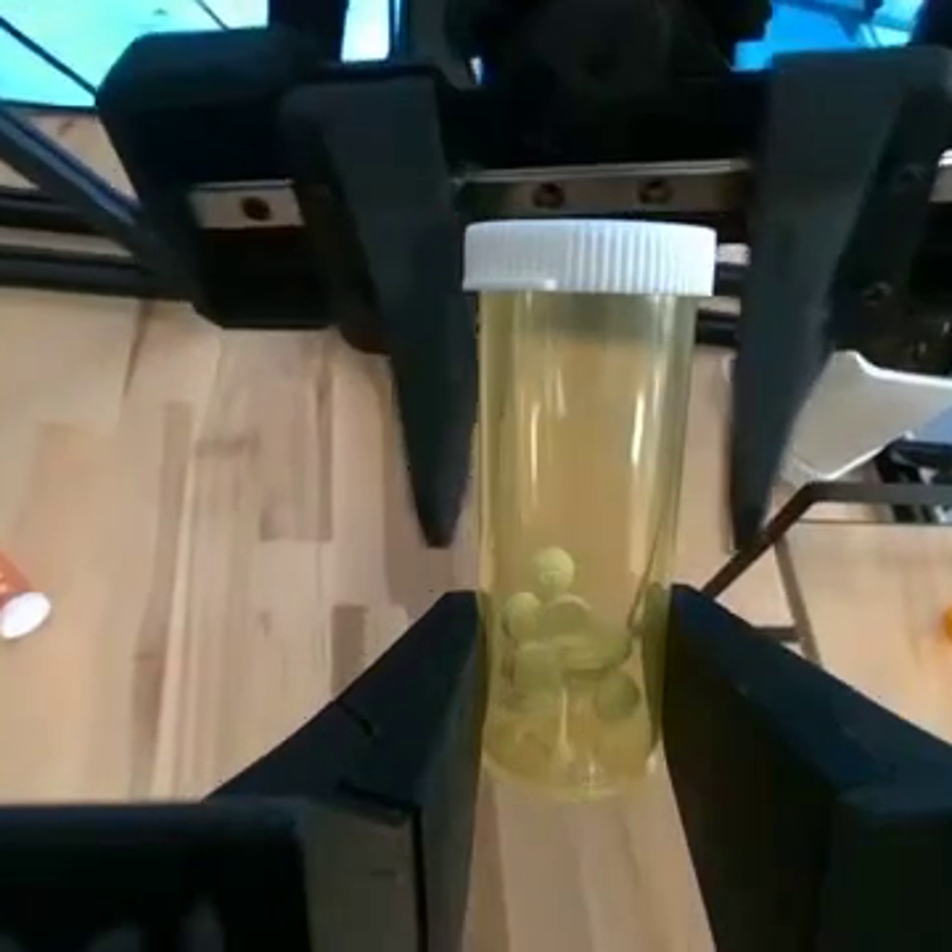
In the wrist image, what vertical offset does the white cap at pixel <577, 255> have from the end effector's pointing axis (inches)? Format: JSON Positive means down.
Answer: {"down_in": -1.8}
